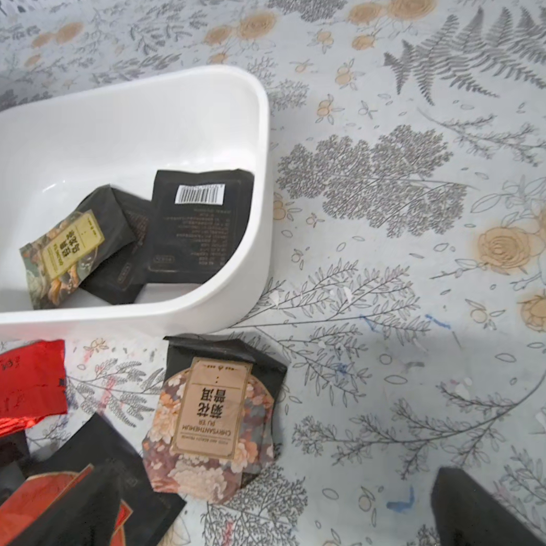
Suppose two copies of the oolong tea bag at 62,257 slid sideways at the same speed in opposite directions. Which way, left or right, is the one that exits the photo last going? Answer in JSON.
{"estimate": "right"}
Which side edge, left or right, could the oolong tea bag at 62,257 reach with the shorter sideways trip? Answer in JSON.
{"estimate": "left"}
